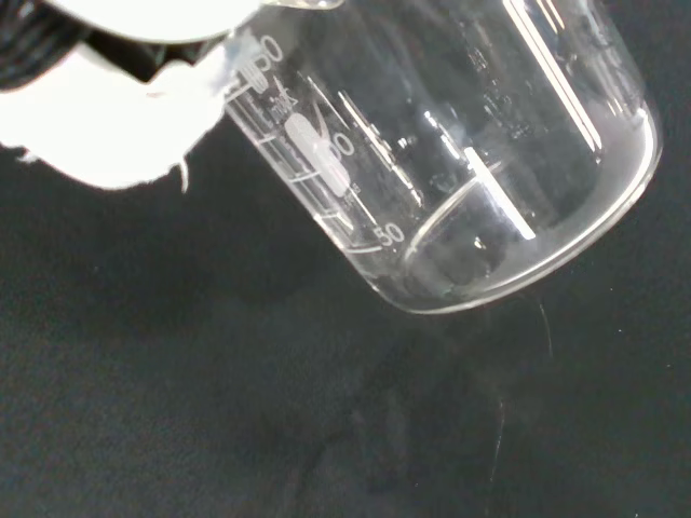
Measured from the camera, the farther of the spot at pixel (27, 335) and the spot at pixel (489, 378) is the spot at pixel (489, 378).
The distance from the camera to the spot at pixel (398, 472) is 304 mm.
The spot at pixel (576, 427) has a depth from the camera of 338 mm.
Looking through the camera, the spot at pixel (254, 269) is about 273 mm away.
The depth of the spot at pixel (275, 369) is 279 mm.
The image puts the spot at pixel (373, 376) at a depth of 296 mm.
